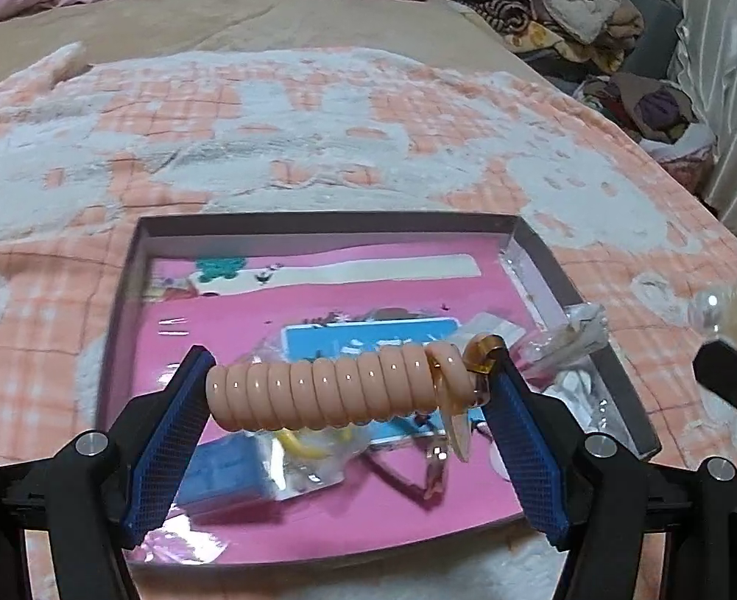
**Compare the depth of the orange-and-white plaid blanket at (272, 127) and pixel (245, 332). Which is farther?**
The orange-and-white plaid blanket at (272, 127)

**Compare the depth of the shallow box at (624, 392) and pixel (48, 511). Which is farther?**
The shallow box at (624, 392)

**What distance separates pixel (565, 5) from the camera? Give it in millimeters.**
About 1309 mm

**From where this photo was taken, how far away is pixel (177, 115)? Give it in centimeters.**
About 46.3 cm

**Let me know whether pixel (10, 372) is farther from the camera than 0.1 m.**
Yes

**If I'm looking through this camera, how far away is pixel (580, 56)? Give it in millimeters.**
About 1449 mm

